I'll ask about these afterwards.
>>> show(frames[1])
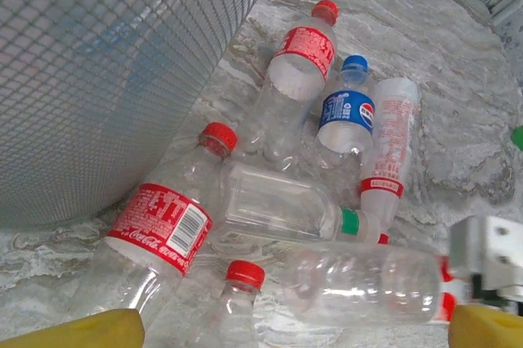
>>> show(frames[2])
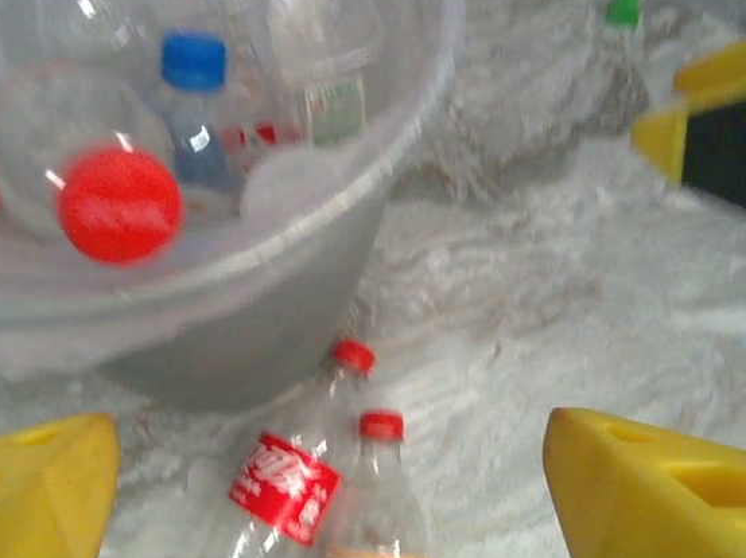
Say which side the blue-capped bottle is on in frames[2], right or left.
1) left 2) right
1
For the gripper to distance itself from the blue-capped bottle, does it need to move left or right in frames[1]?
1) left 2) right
1
